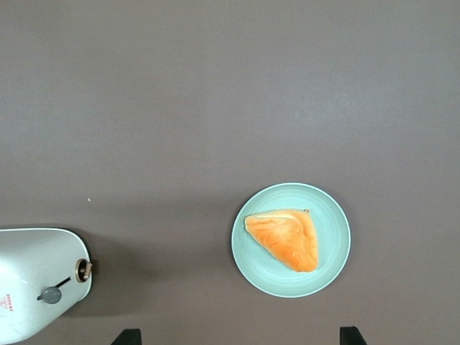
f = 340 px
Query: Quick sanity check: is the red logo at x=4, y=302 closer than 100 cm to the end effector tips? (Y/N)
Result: Y
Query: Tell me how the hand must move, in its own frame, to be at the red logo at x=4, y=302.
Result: left: 33.1 cm / down: 10.3 cm / forward: 26.6 cm
